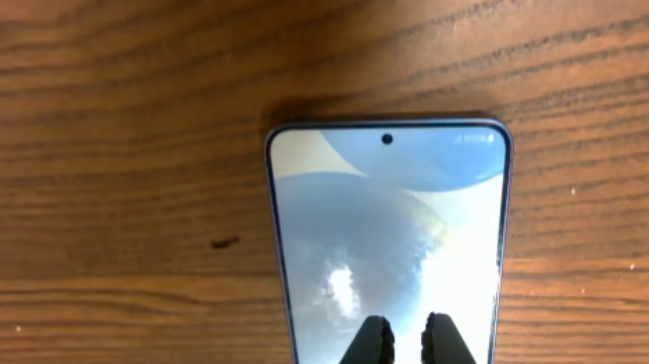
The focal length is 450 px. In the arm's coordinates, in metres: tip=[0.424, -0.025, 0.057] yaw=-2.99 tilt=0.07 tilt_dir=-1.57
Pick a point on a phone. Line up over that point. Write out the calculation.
Phone: at (389, 186)
Where the gripper would land: (389, 224)
Error right in the image ≈ 0.001 m
Error up in the image ≈ 0.012 m
Image right, in the arm's axes = (cos(yaw), sin(yaw)) = (cos(-2.99), sin(-2.99)) = (-0.989, -0.151)
Image up, in the arm's axes = (-sin(yaw), cos(yaw)) = (0.151, -0.989)
Move = error right × image right + error up × image up = 0.001 × (-0.989, -0.151) + 0.012 × (0.151, -0.989) = (0.001, -0.012) m
Goal = tip + move = (0.424, -0.025) + (0.001, -0.012) = (0.425, -0.037) m
Length of the move = √(0.001² + (-0.012)²) = 0.012 m
Lined up already (within 0.02 m)? 0.012 < 0.02, so yes
